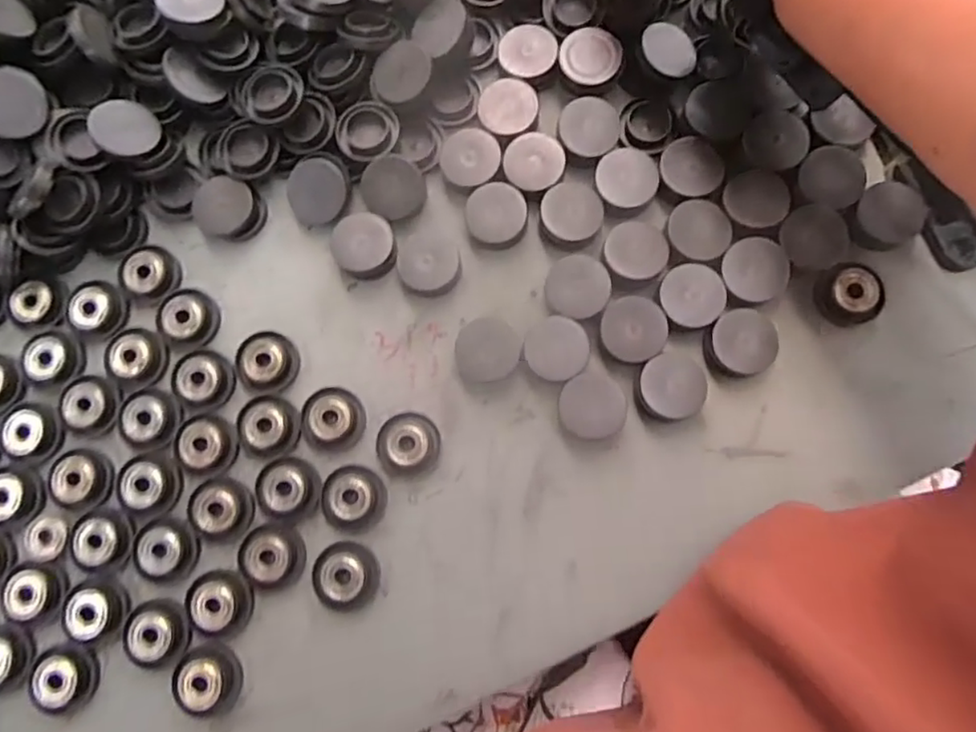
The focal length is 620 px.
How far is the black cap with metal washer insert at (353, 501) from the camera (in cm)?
31.2
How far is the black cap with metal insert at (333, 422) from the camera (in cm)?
31.9
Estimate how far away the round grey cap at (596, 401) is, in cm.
31.4
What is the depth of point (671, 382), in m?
0.30
